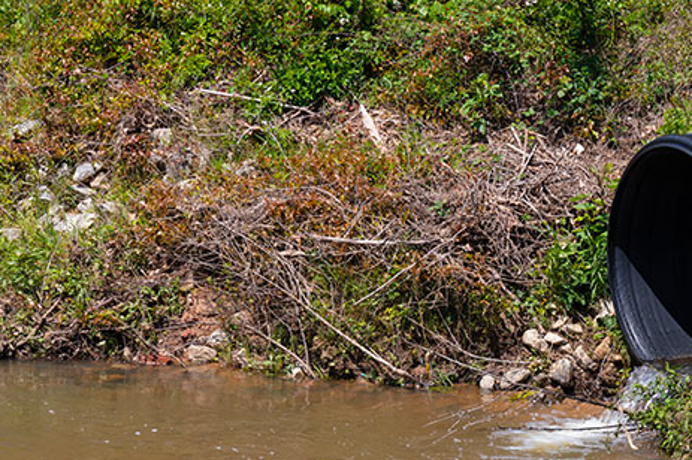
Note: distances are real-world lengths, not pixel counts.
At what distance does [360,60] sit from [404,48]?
2.02 ft

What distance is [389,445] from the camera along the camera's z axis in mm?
17731

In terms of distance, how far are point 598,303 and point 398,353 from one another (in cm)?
173

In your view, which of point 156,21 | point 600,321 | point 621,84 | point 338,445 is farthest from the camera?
point 156,21

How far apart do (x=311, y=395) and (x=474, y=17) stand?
21.2 feet

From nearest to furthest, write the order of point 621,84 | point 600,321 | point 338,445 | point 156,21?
point 338,445 → point 600,321 → point 621,84 → point 156,21

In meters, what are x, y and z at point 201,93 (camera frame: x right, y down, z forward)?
(-1.59, -1.50, 27.99)

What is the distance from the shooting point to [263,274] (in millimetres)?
22480

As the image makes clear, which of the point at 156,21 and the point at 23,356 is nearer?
the point at 23,356

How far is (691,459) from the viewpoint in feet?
53.2

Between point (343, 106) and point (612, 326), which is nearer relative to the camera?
point (612, 326)

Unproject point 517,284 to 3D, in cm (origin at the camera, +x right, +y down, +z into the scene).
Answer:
(147, 47, 2176)

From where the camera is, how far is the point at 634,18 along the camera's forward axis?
2645 cm

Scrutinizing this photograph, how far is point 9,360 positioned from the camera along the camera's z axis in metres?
23.2

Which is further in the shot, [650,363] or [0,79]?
[0,79]

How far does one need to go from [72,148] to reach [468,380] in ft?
27.0

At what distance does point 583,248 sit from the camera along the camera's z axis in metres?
21.5

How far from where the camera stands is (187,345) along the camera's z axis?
23254 millimetres

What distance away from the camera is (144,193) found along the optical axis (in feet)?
82.4

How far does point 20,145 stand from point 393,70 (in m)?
4.41

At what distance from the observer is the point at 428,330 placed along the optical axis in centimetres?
2145

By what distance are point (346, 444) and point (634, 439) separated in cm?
203

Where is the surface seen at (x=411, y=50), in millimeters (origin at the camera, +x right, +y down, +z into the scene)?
(690, -1889, 26792)
